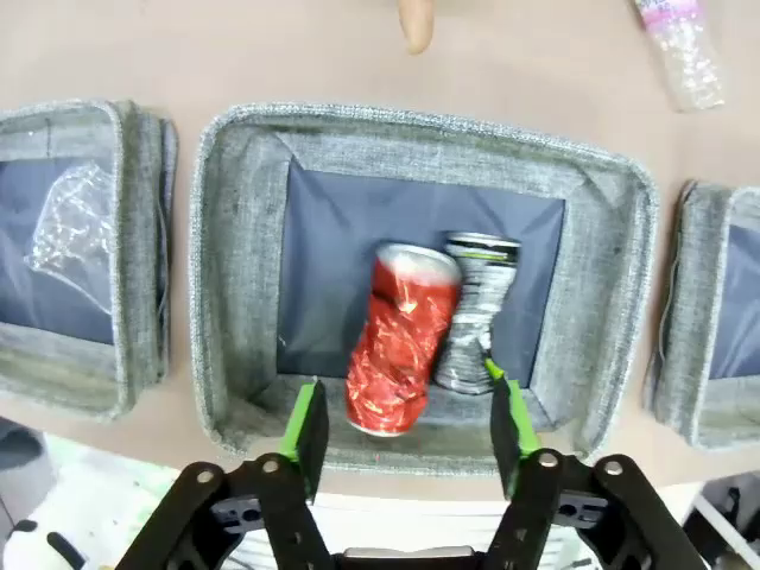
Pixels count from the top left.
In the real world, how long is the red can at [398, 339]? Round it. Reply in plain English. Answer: Probably 5in.
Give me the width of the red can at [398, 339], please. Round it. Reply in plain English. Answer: I'd say 2in.
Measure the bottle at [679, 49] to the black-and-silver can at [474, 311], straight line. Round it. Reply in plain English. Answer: approx 11in
